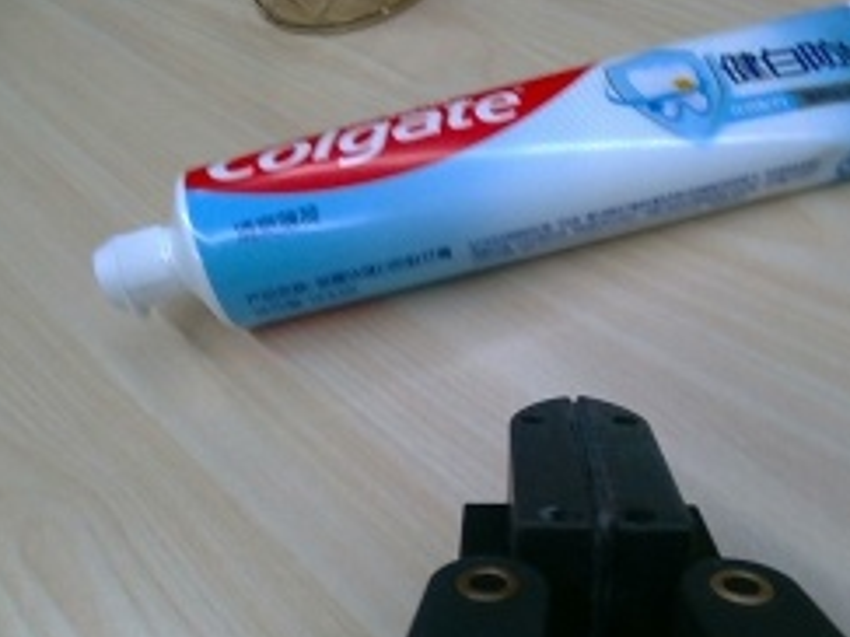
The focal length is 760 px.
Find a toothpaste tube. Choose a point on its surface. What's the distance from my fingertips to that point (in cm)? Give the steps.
Where the fingertips would meet: pixel (555, 446), depth ≈ 11.2 cm
Toothpaste tube: pixel (543, 148), depth ≈ 16.8 cm
Ahead = object depth − fingertip depth = 16.8 − 11.2 = 5.6 cm
Right of the fingertips ≈ 0.2 cm
Down from the fingertips ≈ -6.2 cm
Total distance = √(ahead² + right² + down²) = √(5.6² + 0.2² + (-6.2)²) = 8.4 cm
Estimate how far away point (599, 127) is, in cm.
16.9
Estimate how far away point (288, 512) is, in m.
0.160
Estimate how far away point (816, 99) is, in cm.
17.3
